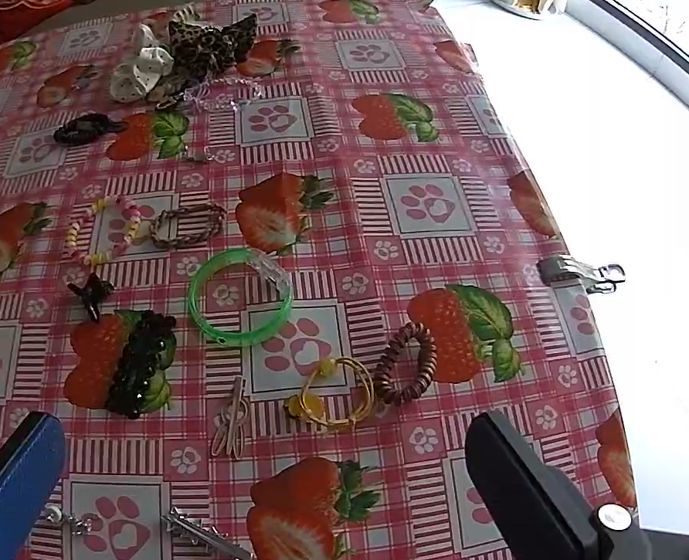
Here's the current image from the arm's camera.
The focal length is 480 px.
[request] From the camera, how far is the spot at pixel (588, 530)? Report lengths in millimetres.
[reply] 70 millimetres.
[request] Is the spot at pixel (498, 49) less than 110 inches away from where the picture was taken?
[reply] Yes.
